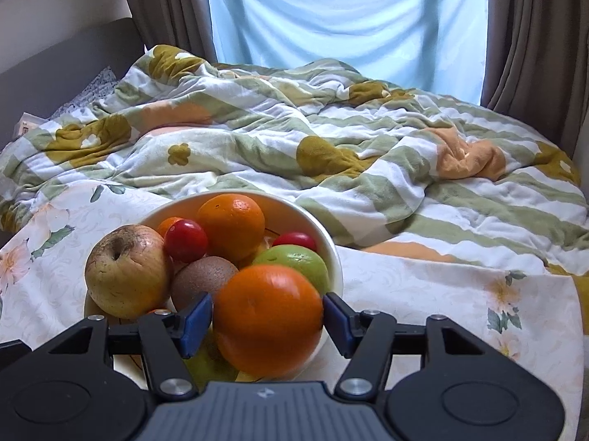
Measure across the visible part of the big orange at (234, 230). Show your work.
Actual span ≈ 5.5 cm
Opposite edges: (220, 194), (245, 257)
Span in the image = √((245 - 220)² + (257 - 194)²) = 68 px
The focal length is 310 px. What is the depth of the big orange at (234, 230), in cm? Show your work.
Distance = focal length × actual span / span in the image = 310 × 5.5 / 68 = 25.1 cm
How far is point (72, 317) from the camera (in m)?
0.238
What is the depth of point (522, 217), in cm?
47.1
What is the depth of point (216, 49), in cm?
137.9
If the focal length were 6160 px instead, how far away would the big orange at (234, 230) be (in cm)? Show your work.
Distance = focal length × actual span / span in the image = 6160 × 5.5 / 68 = 498.2 cm
